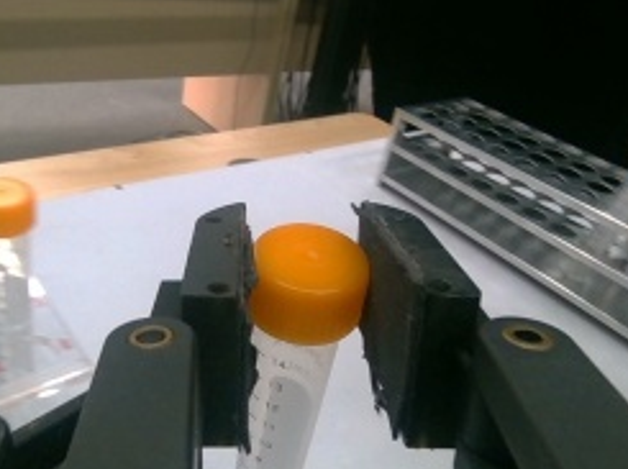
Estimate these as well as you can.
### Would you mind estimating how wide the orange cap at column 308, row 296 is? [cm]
Probably around 1.9 cm.

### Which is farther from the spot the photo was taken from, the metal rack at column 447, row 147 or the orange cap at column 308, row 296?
Probably the metal rack.

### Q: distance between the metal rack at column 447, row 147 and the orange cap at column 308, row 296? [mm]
Close to 421 mm.

